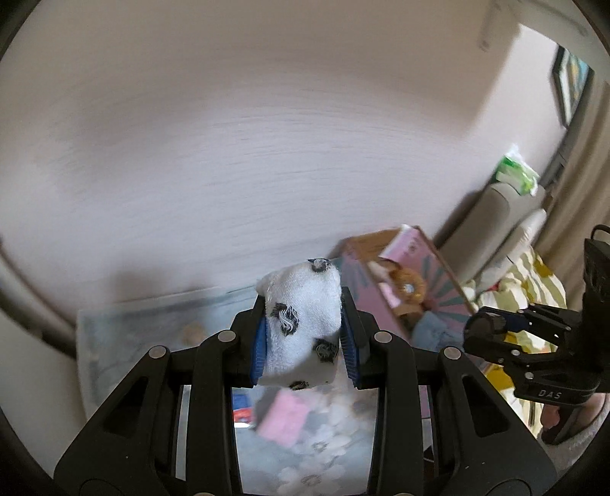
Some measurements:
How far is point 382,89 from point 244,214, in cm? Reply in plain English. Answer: About 21.4 cm apart.
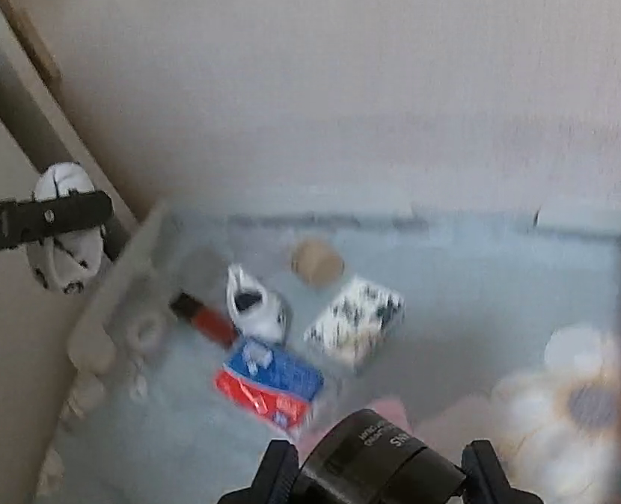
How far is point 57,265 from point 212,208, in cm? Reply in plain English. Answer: About 25.9 cm apart.
